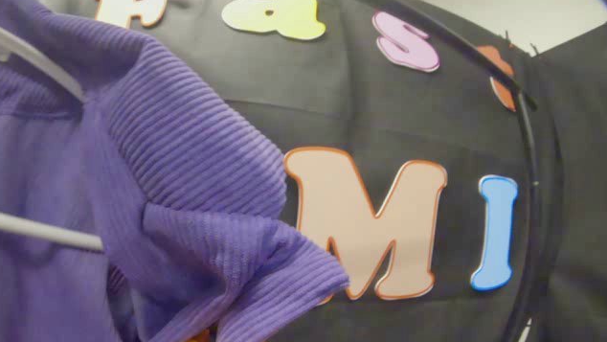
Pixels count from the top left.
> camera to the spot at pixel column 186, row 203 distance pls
around 10.6 cm
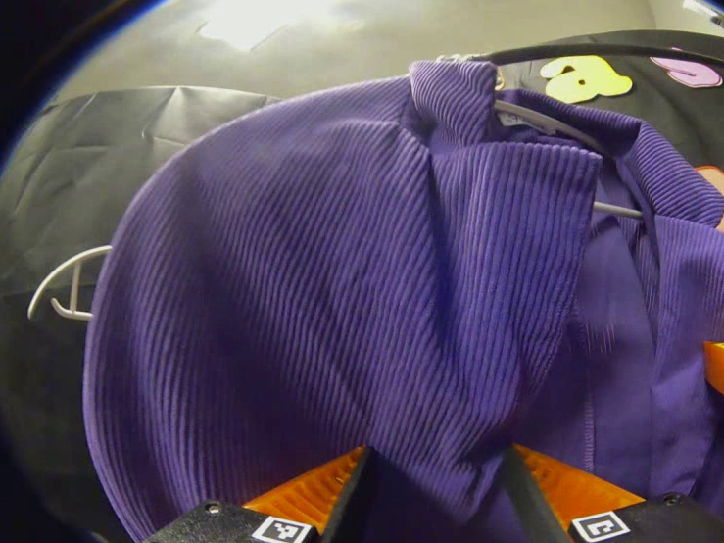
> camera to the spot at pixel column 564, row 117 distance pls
around 16.6 cm
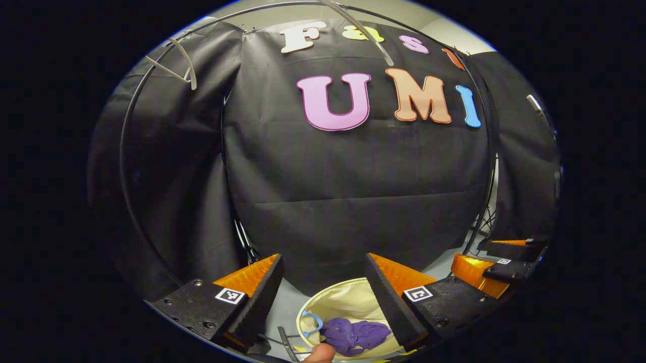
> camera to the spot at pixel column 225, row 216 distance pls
around 55.2 cm
